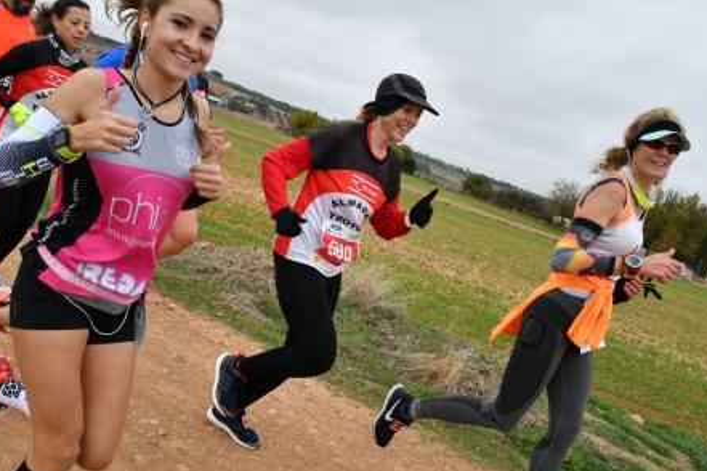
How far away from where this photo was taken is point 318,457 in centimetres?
470

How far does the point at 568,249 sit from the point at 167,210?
2436mm

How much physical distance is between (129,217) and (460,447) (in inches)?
159

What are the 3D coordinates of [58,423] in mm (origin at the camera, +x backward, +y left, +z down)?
(-2417, 1102, 703)

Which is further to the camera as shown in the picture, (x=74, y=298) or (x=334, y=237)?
(x=334, y=237)

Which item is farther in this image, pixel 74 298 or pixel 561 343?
pixel 561 343

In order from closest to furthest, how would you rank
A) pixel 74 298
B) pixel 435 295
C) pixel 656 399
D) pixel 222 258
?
pixel 74 298 < pixel 222 258 < pixel 656 399 < pixel 435 295

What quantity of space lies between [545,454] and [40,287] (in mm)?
3300

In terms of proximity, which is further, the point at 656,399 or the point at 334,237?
the point at 656,399

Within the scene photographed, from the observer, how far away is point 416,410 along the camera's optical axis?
4765 mm

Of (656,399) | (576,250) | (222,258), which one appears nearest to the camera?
(576,250)

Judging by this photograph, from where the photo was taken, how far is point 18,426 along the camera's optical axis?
3730 mm

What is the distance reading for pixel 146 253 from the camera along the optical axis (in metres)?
2.63

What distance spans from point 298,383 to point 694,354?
17044 mm

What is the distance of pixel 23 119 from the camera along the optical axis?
3.25m

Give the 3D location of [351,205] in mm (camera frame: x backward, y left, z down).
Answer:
(-4374, 13, -191)

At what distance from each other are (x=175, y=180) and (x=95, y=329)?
662mm

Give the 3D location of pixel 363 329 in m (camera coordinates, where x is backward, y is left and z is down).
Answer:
(-8.36, -0.12, 1.17)

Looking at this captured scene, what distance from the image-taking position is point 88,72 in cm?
254

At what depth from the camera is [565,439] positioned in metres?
4.32

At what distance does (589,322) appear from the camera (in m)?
4.06

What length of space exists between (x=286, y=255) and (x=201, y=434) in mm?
1347

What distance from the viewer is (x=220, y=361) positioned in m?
4.60
